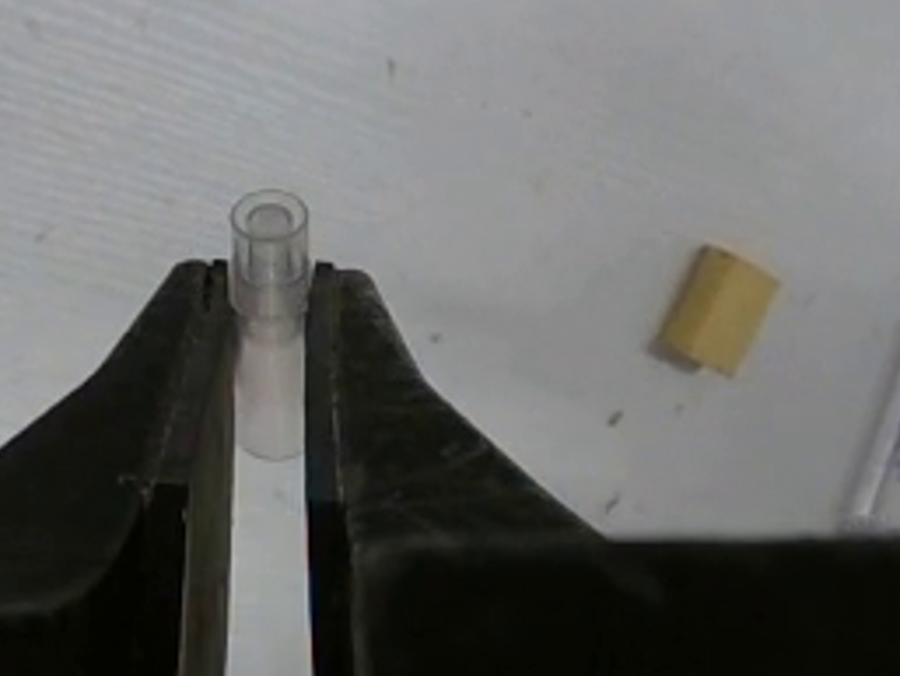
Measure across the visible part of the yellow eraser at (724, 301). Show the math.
Physical size ~ 3.2 cm
Edge pixels: (696, 361), (744, 259)
Size in pixels = sqrt((744 - 696)**2 + (361 - 259)**2) = 113 px
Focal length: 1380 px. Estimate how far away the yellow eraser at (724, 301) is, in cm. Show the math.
Distance from the camera = focal length * physical size / size in pixels = 1380 * 3.2 / 113 = 39.1 cm
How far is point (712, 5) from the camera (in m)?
0.381
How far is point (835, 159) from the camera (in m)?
0.417
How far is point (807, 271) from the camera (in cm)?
42.0
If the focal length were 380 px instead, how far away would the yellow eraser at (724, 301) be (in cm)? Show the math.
Distance from the camera = focal length * physical size / size in pixels = 380 * 3.2 / 113 = 10.8 cm
